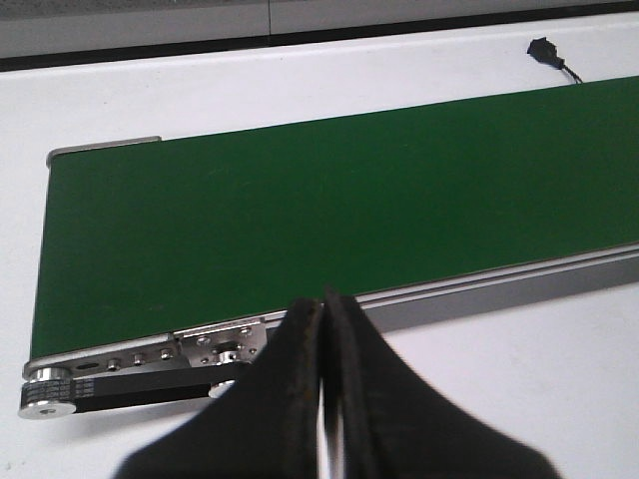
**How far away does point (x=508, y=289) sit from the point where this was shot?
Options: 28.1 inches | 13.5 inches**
13.5 inches

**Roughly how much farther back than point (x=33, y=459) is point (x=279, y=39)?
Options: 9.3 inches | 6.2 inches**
9.3 inches

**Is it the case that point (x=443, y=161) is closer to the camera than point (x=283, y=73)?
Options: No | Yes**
Yes

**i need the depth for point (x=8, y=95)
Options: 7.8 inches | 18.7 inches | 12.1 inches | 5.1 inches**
18.7 inches

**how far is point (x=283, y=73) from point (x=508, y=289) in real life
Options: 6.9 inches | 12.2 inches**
12.2 inches

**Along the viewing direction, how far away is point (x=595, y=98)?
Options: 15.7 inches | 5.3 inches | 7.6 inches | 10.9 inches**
15.7 inches

